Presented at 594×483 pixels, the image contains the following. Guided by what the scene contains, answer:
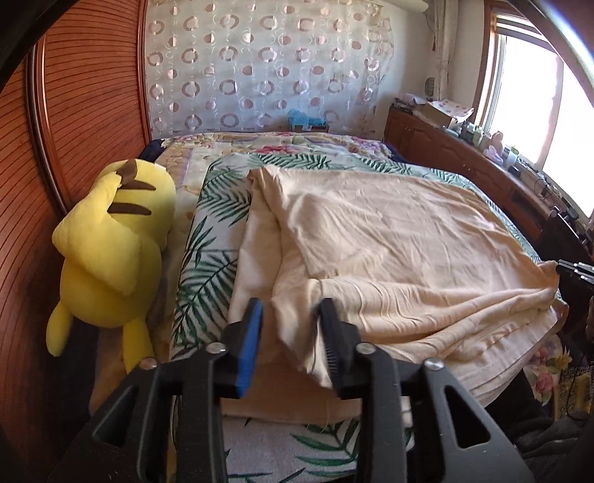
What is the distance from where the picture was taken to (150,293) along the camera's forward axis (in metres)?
0.358

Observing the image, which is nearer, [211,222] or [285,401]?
[285,401]

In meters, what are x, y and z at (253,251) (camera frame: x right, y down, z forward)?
(-0.037, 0.002, 0.221)

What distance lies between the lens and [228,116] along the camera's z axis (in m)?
1.697

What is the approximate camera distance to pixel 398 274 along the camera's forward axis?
212mm

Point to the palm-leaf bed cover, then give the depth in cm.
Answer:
[208, 260], 21.3 cm

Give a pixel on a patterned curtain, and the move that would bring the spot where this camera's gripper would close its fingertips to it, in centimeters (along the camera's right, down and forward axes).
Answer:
[260,67], offset (-26.1, -155.4, 132.6)

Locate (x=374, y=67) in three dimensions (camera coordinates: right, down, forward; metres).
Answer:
(0.785, -1.725, 1.554)

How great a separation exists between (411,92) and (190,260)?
2.682 metres

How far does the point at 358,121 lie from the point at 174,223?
2.069m

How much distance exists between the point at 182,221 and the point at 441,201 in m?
0.616

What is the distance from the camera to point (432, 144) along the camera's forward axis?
4.915ft

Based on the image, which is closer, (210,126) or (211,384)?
(211,384)

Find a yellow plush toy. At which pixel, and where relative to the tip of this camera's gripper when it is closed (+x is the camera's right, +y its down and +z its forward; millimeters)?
(115, 245), offset (-266, -41, 143)

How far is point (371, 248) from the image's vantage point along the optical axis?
235mm

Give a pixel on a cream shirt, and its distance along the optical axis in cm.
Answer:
(390,237), 25.4 cm

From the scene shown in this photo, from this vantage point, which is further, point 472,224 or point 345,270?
point 472,224

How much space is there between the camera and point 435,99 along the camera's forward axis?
62.07 inches

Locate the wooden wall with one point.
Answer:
(85, 111)

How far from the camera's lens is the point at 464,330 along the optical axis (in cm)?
13.8

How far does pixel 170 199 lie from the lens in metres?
0.473

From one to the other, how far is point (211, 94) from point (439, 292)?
2.068m
